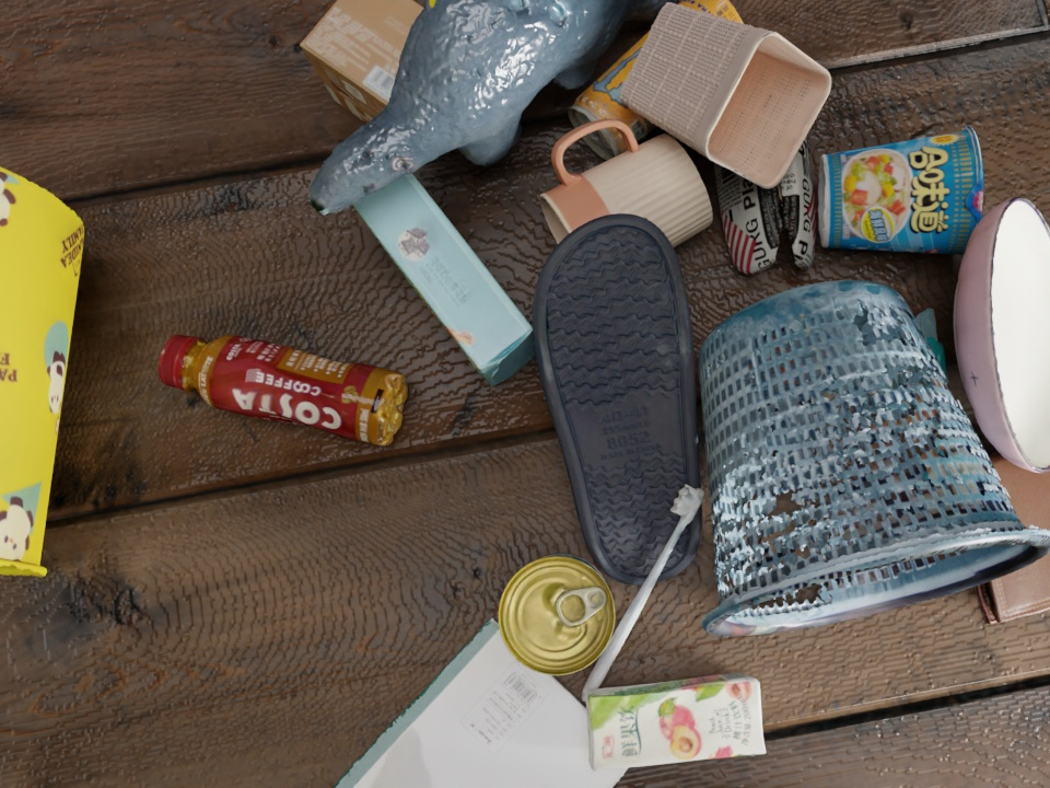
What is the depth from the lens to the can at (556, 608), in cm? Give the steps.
Edge pixels: (556, 555), (556, 676)
True span across the view ~ 8.4 cm
Span in the image = 676 - 555 = 121 px
Focal length ~ 1000 px
Distance = focal length * true span / span in the image = 1000 * 8.4 / 121 = 69.4 cm
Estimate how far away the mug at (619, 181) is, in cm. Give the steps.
Edge pixels: (540, 196), (709, 196)
True span across the view ~ 12.6 cm
Span in the image = 709 - 540 = 169 px
Distance = focal length * true span / span in the image = 1000 * 12.6 / 169 = 74.6 cm
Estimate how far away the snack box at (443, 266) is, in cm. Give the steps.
Edge pixels: (381, 188), (521, 368)
True span across the view ~ 17.0 cm
Span in the image = sqrt((521 - 381)**2 + (368 - 188)**2) = 228 px
Distance = focal length * true span / span in the image = 1000 * 17.0 / 228 = 74.6 cm
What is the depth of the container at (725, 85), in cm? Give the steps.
Edge pixels: (645, 42), (808, 132)
True span across the view ~ 13.2 cm
Span in the image = sqrt((808 - 645)**2 + (132 - 42)**2) = 186 px
Distance = focal length * true span / span in the image = 1000 * 13.2 / 186 = 71.0 cm
